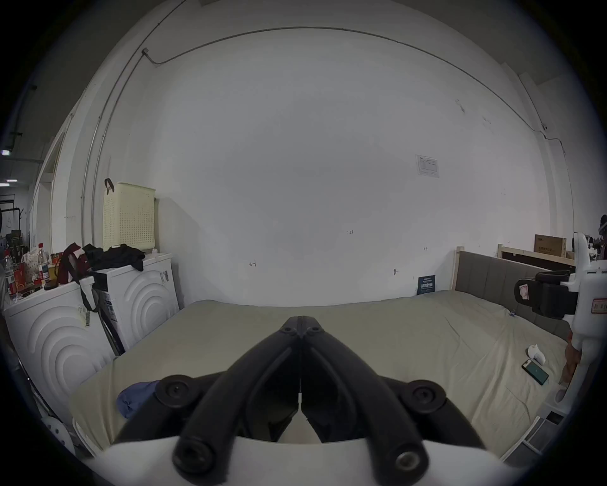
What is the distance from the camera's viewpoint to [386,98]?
103.5cm

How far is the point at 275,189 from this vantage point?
110.9 cm

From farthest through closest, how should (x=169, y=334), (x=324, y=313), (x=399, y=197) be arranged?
1. (x=399, y=197)
2. (x=324, y=313)
3. (x=169, y=334)

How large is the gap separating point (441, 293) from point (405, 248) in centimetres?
47.4

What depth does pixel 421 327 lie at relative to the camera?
2.340 ft

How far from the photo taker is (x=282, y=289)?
116.2 centimetres

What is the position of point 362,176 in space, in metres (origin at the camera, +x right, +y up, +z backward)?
(0.393, 0.452, -1.104)

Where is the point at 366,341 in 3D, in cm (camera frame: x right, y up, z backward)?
(27.4, -42.9, -68.1)

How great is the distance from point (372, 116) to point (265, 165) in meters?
0.877

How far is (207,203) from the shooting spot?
1.115 metres

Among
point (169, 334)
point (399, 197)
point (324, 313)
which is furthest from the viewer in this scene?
point (399, 197)

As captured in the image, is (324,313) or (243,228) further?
(243,228)

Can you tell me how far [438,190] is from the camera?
1.111 m

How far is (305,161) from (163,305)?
52.38 inches

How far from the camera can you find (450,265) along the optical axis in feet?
3.812

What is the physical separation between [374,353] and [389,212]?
89.7 centimetres

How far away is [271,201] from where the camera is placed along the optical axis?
1.117m

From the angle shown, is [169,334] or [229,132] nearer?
[169,334]

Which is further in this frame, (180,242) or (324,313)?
(180,242)

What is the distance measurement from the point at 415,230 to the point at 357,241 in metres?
0.465

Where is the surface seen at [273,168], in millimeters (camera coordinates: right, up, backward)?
(-200, 492, -1096)

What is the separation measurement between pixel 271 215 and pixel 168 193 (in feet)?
2.861

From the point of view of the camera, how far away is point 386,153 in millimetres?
1088
